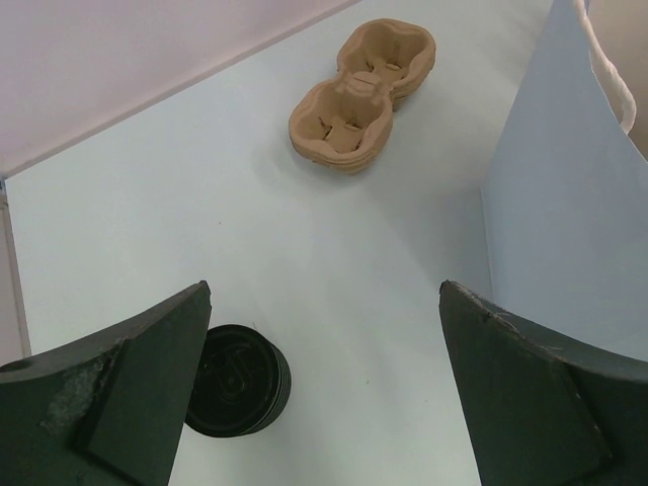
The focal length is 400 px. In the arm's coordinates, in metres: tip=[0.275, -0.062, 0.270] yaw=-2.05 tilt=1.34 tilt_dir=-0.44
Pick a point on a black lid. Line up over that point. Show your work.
Black lid: at (241, 385)
Where the gripper would land: (370, 381)
Error right in the picture: about -0.105 m
Error up in the picture: about -0.007 m
Picture right, in the arm's axes = (cos(yaw), sin(yaw)) = (cos(-2.05), sin(-2.05)) = (-0.461, -0.887)
Picture up, in the arm's axes = (-sin(yaw), cos(yaw)) = (0.887, -0.461)
Move = error right * picture right + error up * picture up = -0.105 * (-0.461, -0.887) + (-0.007) * (0.887, -0.461) = (0.042, 0.096) m
Goal = tip + move = (0.275, -0.062) + (0.042, 0.096) = (0.317, 0.034) m
Length of the move = sqrt(0.042^2 + 0.096^2) = 0.105 m
Lined up before moving (within 0.02 m)? 0.105 >= 0.02, so no
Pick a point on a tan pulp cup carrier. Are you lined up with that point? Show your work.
Tan pulp cup carrier: at (340, 124)
Where the gripper would land: (370, 381)
Error right in the picture: about -0.018 m
Error up in the picture: about 0.295 m
Picture right, in the arm's axes = (cos(yaw), sin(yaw)) = (cos(-2.05), sin(-2.05)) = (-0.461, -0.887)
Picture up, in the arm's axes = (-sin(yaw), cos(yaw)) = (0.887, -0.461)
Move = error right * picture right + error up * picture up = -0.018 * (-0.461, -0.887) + 0.295 * (0.887, -0.461) = (0.270, -0.120) m
Goal = tip + move = (0.275, -0.062) + (0.270, -0.120) = (0.545, -0.182) m
Length of the move = sqrt(0.270^2 + (-0.120)^2) = 0.295 m
Lined up (within 0.02 m)? 0.295 >= 0.02, so no
